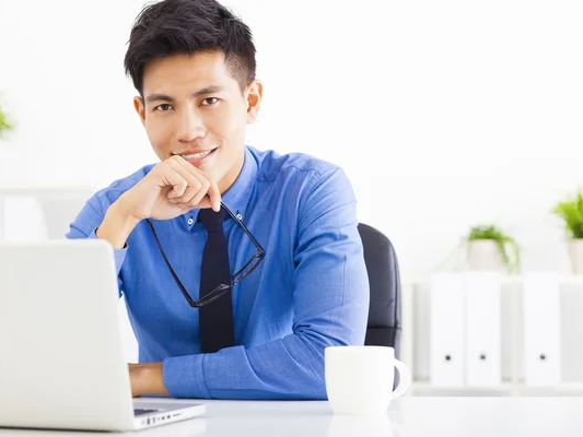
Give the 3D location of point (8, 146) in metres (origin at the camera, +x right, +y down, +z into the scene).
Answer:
(-1.18, -0.30, 3.61)

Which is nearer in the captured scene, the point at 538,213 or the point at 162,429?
the point at 162,429

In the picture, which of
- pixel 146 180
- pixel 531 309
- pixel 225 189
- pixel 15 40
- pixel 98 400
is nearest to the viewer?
pixel 98 400

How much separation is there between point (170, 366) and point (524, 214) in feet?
7.80

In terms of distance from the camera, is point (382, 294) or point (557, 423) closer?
point (557, 423)

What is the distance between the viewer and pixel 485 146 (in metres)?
3.51

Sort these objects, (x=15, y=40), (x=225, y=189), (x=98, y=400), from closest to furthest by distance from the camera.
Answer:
(x=98, y=400), (x=225, y=189), (x=15, y=40)

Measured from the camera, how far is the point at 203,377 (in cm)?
137

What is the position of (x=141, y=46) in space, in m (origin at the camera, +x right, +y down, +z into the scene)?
(-0.29, -0.34, 1.70)

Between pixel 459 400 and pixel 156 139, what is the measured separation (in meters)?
0.83

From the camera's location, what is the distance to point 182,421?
1.02 m

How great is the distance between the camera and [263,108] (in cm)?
356

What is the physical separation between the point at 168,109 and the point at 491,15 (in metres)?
2.17

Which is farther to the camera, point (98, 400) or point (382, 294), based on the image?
point (382, 294)

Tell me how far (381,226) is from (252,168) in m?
1.74

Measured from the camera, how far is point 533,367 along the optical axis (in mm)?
3047

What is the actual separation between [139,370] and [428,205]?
7.39ft

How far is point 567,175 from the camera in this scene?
347 centimetres

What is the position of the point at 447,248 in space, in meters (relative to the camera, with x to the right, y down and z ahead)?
(0.62, 0.12, 3.48)

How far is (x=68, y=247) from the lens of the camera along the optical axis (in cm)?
86

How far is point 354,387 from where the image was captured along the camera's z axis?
1074 millimetres

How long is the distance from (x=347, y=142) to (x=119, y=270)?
198cm

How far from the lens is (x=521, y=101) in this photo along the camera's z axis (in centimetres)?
352
